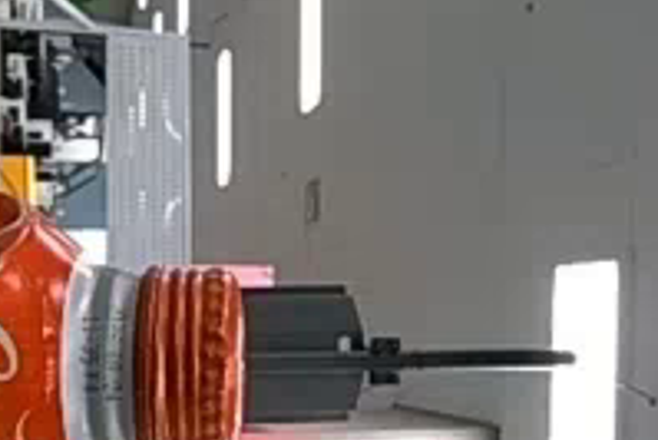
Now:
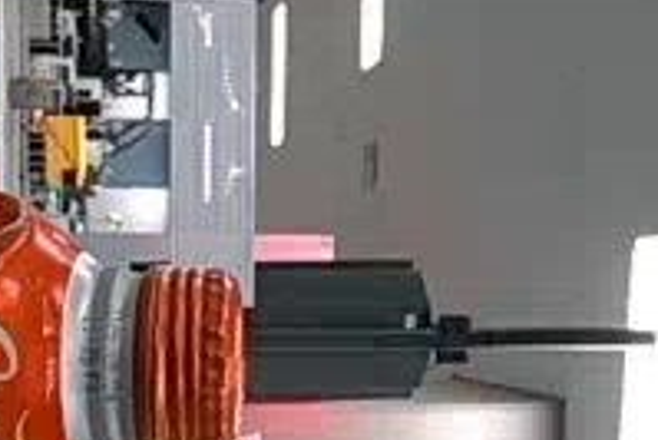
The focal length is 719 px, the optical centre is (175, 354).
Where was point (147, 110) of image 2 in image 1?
[97, 153]
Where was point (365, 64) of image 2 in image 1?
[305, 106]
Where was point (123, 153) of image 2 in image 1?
[74, 195]
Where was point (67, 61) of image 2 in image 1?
[18, 102]
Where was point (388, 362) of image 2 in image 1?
[323, 384]
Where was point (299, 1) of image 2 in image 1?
[243, 49]
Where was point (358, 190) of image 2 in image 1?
[301, 227]
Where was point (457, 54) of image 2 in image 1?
[391, 97]
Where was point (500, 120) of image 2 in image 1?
[431, 159]
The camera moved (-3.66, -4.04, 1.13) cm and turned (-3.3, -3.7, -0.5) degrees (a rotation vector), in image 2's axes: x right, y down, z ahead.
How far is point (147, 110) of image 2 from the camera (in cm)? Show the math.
Match in image 1: (97, 153)
Lens distortion: small
With the camera's turn undone = (97, 153) rotated by (3.3, 3.7, 0.5) degrees = (145, 108)
Disparity in x = 145 - 147 = -2 px, too small to triangulate
Estimated depth ≈ 851.4 cm
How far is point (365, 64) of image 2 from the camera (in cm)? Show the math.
Match in image 1: (305, 106)
Lens distortion: small
With the camera's turn undone = (305, 106) rotated by (3.3, 3.7, 0.5) degrees = (359, 56)
Disparity in y = 56 - 64 = -8 px, too small to triangulate
Estimated depth ≈ 456.9 cm
